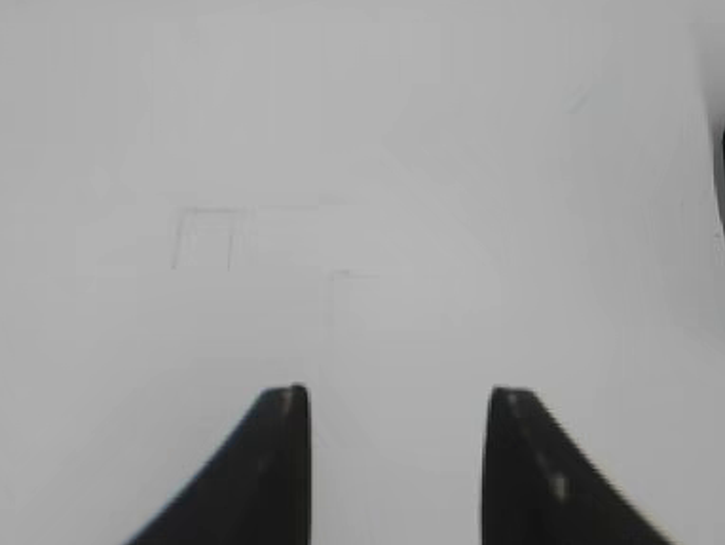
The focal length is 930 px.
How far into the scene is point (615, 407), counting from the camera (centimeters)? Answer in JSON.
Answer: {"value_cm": 38.2}
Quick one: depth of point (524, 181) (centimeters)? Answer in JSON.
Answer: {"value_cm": 46.5}
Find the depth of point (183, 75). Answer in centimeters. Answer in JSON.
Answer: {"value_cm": 51.7}
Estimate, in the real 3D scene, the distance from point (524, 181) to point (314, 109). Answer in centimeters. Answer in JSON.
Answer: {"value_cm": 12.1}
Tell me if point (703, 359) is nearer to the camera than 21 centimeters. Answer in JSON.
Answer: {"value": false}
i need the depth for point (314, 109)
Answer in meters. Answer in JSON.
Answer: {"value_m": 0.499}
